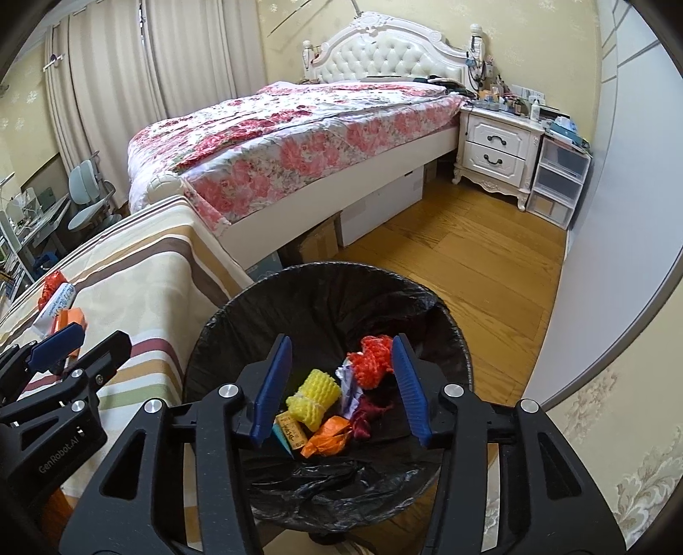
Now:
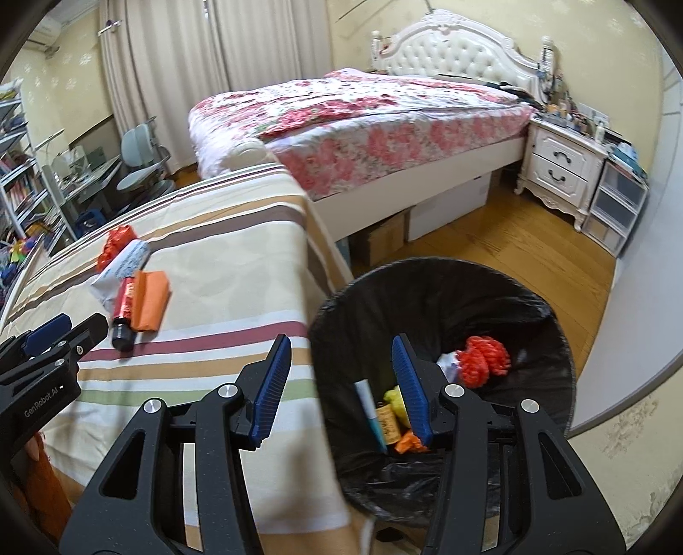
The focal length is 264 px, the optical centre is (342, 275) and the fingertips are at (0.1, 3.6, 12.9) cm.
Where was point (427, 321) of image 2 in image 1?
[321, 327]
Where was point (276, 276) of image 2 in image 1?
[149, 302]
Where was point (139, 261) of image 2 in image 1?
[67, 300]
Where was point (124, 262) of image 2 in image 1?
[55, 303]
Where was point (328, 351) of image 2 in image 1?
[212, 363]
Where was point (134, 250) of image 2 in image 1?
[63, 292]
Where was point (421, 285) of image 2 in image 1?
[304, 292]
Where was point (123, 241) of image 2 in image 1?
[55, 286]
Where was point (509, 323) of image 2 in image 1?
[396, 319]
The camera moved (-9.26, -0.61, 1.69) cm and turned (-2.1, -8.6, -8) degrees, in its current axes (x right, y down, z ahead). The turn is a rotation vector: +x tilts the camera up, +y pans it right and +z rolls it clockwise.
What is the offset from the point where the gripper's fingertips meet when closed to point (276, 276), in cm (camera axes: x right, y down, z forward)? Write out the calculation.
In image 1: (149, 302)
Lens distortion: too large to triangulate
Depth ≈ 19.5 cm
Right of the camera = (x - centre x) * depth / focal length = (276 - 342) * 19.5 / 264 = -4.9 cm
Down from the camera = (y - centre y) * depth / focal length = (276 - 275) * 19.5 / 264 = 0.1 cm
From the fingertips = (right, down, depth) - fingertips = (-4.9, 0.1, 19.5) - (0.1, 3.6, 12.9) = (-5.0, -3.5, 6.6) cm
Between the fingers? no
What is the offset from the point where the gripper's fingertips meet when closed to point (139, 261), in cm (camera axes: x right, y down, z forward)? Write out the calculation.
In image 1: (67, 300)
Lens distortion: too large to triangulate
Depth ≈ 21.5 cm
Right of the camera ≈ -21.1 cm
Down from the camera ≈ -1.5 cm
From the fingertips = (right, down, depth) - fingertips = (-21.1, -1.5, 21.5) - (0.1, 3.6, 12.9) = (-21.2, -5.1, 8.6) cm
Between the fingers? no
